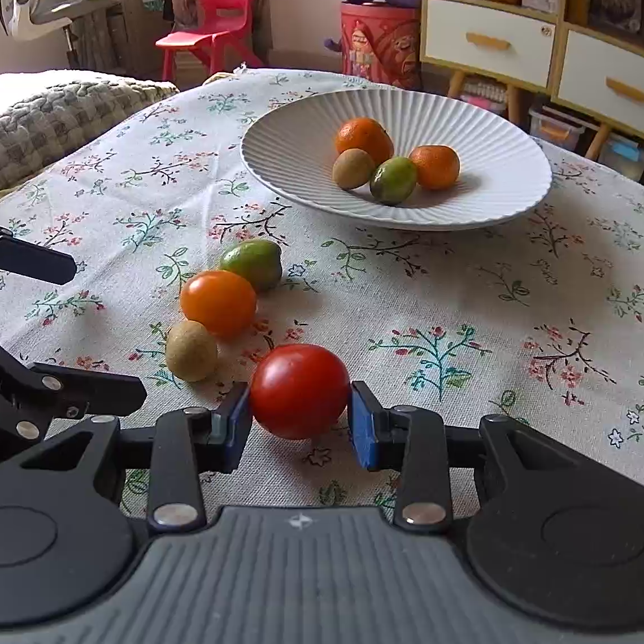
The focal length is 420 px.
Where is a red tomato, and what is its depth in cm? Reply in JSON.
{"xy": [299, 390], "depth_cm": 12.6}
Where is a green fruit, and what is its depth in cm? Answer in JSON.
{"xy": [252, 262], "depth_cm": 20.7}
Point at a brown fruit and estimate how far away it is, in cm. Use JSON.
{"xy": [191, 350], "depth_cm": 17.3}
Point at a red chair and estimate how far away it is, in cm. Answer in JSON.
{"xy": [212, 17], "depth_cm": 129.5}
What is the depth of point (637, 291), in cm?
20.9
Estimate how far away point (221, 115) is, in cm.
39.4
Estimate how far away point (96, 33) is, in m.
1.57
